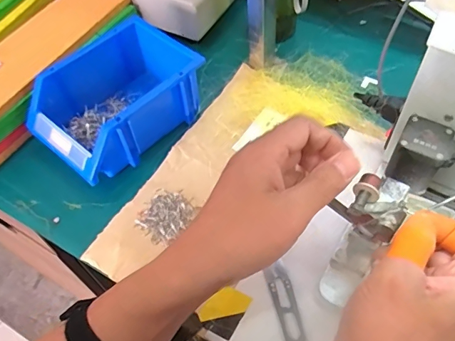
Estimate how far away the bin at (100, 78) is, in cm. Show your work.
Edge pixels: (52, 151), (188, 47)
Physical size ~ 20.4 cm
Apparent size = sqrt((188 - 52)**2 + (151 - 47)**2) = 171 px
Focal length ~ 420 px
Depth = focal length * physical size / apparent size = 420 * 20.4 / 171 = 50.1 cm
